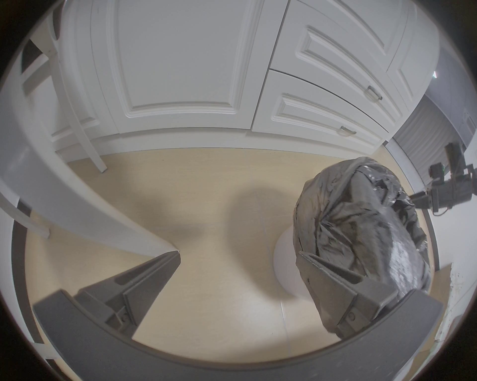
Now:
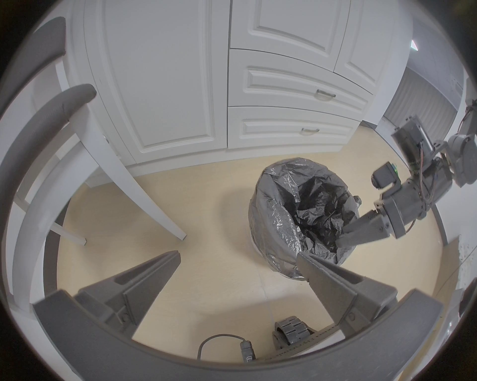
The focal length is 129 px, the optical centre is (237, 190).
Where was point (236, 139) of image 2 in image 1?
[265, 119]
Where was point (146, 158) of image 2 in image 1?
[133, 126]
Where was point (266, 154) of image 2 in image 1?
[293, 149]
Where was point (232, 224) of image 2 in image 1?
[250, 241]
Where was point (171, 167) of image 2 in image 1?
[166, 145]
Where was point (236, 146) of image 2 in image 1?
[263, 130]
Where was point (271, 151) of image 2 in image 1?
[300, 146]
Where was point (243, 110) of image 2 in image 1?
[287, 80]
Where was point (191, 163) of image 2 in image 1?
[195, 144]
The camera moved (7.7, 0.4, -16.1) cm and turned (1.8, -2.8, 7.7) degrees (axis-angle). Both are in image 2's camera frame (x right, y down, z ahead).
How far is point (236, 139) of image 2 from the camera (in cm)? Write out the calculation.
Same point in image 1: (265, 119)
Lens distortion: too large to triangulate
Estimated depth ≈ 50.6 cm
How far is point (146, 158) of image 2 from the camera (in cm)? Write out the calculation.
Same point in image 1: (133, 126)
Lens distortion: too large to triangulate
Estimated depth ≈ 45.6 cm
